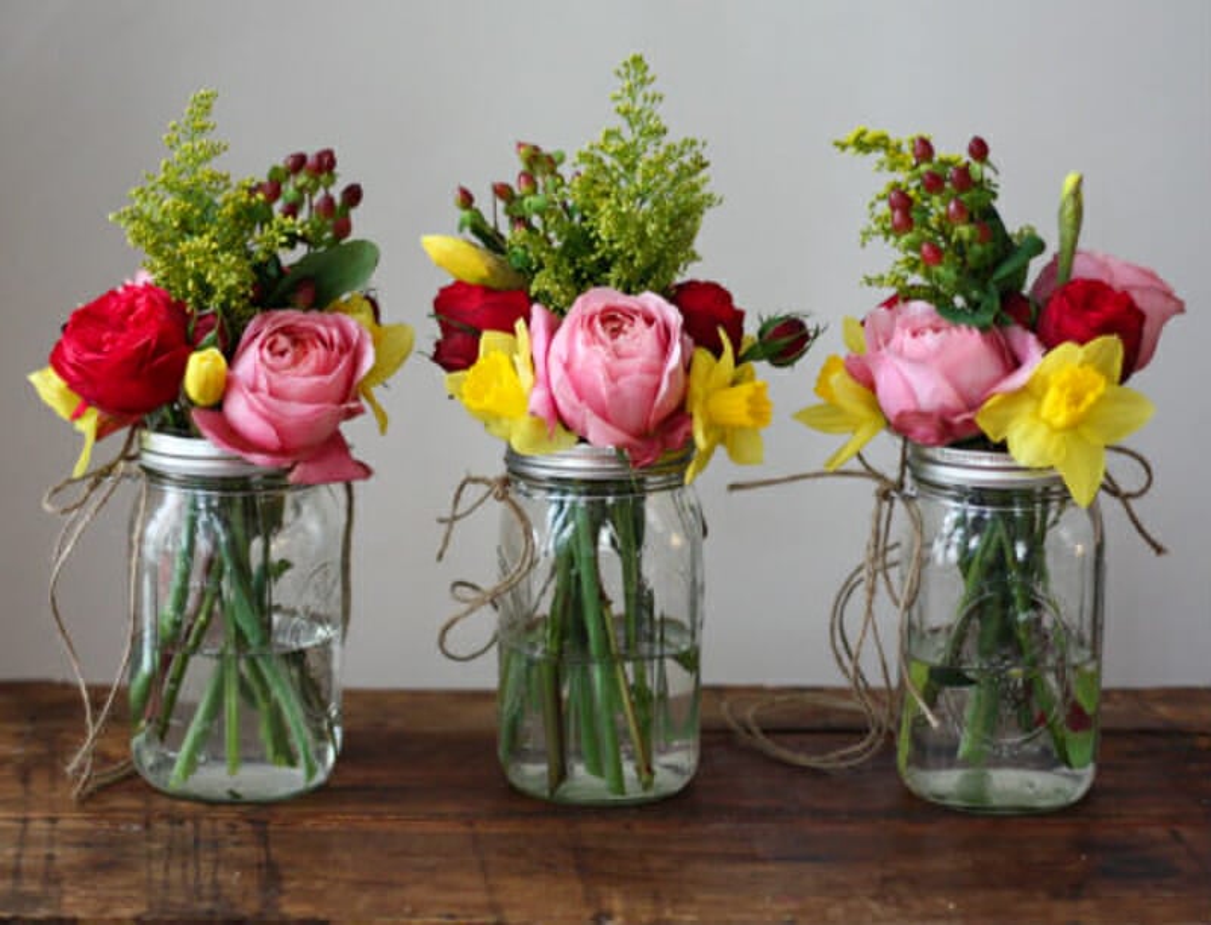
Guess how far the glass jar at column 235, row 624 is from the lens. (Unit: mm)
1290mm
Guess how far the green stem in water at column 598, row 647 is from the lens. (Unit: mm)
1290mm
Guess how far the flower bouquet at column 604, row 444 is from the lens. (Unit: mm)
1235mm
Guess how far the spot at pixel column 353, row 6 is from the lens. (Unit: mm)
1615mm
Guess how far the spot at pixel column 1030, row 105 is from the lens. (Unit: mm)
1638mm
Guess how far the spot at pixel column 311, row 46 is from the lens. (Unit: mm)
1618mm
